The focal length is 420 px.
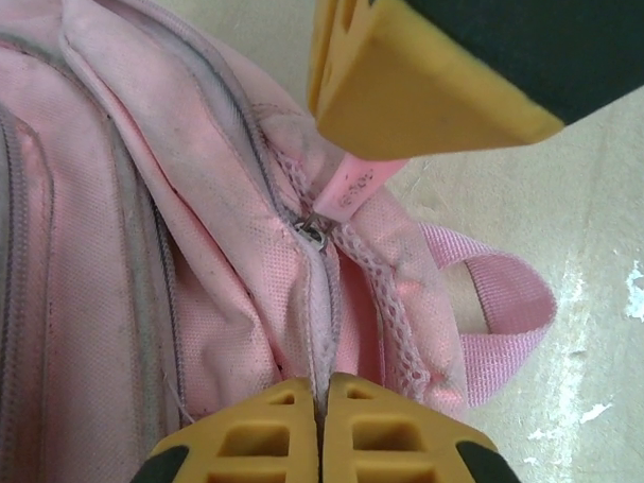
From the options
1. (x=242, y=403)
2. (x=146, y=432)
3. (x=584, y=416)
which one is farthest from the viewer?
(x=584, y=416)

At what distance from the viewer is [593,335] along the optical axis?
0.141 metres

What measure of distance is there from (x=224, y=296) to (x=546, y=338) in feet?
0.355

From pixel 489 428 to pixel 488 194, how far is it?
81 millimetres

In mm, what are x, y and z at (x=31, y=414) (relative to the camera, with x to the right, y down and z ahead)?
(-77, 46, 107)

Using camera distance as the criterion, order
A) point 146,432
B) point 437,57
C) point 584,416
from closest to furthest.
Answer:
point 437,57 < point 146,432 < point 584,416

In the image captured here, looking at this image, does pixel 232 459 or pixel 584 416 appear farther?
pixel 584 416

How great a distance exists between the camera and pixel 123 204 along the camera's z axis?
121 mm

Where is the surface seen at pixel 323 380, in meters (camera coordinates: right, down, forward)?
(0.000, 0.029, 0.086)

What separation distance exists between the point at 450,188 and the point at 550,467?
0.098 m

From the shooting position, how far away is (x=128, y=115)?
0.123 m

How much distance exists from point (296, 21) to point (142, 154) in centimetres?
10.1

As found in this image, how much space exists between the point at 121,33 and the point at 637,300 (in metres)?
0.190

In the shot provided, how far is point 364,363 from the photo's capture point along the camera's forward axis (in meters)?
0.116

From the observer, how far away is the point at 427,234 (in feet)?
0.452

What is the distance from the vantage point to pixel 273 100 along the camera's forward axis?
5.11 inches

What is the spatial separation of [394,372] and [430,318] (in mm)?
17

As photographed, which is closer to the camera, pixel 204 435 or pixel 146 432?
pixel 204 435

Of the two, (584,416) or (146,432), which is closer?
(146,432)

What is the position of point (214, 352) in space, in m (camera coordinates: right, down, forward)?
(-0.029, 0.031, 0.114)

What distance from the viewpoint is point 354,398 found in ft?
0.265

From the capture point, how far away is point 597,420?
0.133m

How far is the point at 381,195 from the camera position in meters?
0.113
